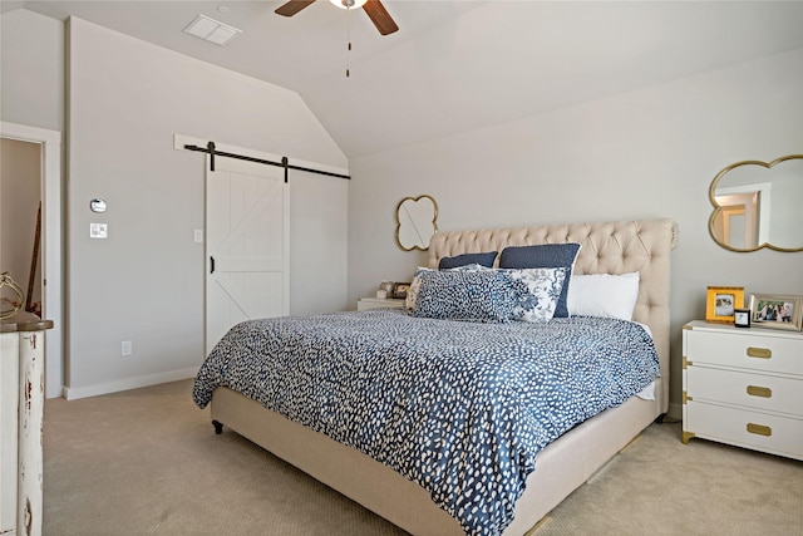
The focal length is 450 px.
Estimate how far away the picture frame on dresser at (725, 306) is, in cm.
282.0
